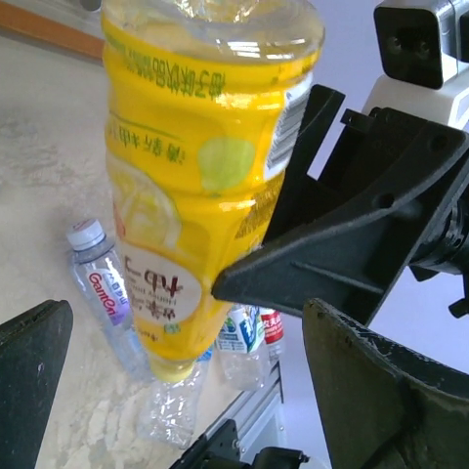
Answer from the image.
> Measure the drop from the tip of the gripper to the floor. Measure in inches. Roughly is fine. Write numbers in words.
nine inches
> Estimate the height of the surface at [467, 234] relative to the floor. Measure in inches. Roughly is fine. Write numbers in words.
thirteen inches
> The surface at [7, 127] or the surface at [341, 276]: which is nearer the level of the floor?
the surface at [7, 127]
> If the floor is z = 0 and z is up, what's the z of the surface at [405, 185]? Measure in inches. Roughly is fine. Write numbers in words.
twelve inches
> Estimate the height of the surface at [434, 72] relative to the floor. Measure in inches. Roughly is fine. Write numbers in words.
thirteen inches
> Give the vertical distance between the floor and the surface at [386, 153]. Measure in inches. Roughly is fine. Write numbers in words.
twelve inches
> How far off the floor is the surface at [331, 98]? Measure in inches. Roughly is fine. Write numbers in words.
eleven inches
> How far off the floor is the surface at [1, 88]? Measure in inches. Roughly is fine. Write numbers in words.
zero inches
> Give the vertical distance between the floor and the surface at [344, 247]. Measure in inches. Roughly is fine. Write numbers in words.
eleven inches
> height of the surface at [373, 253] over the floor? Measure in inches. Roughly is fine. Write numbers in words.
eleven inches
